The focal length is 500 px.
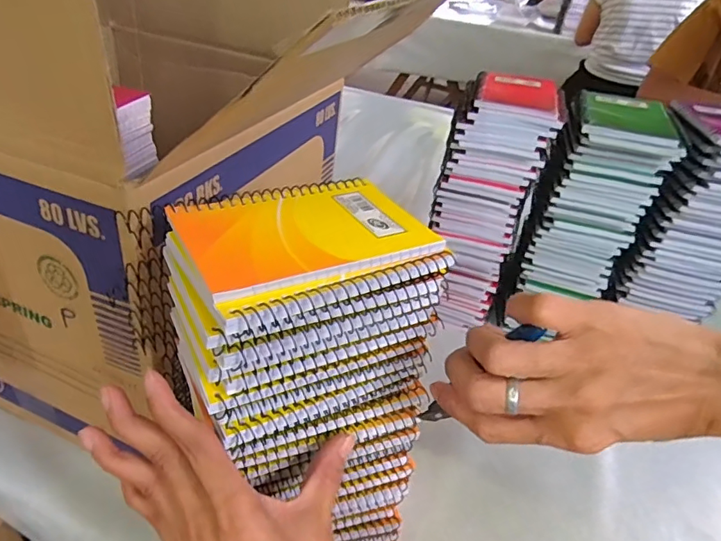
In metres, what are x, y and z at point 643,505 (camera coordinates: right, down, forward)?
(0.262, 0.219, 0.490)

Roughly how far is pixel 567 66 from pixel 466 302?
224.1cm

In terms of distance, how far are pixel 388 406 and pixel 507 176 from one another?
0.33 m

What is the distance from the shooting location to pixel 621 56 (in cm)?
211.7

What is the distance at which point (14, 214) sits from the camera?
0.934 feet

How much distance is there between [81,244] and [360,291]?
165mm

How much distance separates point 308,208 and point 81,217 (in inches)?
5.02

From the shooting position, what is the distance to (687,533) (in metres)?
0.47

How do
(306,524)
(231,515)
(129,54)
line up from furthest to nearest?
(129,54) > (306,524) > (231,515)

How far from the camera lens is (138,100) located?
381 millimetres

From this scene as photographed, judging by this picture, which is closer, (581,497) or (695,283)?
(581,497)

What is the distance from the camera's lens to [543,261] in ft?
1.95

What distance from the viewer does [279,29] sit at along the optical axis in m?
0.50

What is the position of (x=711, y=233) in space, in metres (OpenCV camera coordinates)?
(0.349, -0.038, 0.532)

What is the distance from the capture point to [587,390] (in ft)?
0.79

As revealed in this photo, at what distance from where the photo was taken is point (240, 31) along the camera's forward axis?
1.678 ft

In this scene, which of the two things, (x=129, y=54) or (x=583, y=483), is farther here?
(x=129, y=54)

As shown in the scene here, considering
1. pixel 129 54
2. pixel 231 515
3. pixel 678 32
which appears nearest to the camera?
pixel 231 515

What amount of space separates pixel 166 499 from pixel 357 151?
53.80 inches

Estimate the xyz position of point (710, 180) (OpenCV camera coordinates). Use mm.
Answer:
(331, -86, 504)

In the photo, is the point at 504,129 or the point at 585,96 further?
the point at 585,96

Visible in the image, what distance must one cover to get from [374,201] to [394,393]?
119mm

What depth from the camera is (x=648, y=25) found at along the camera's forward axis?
201.3 cm
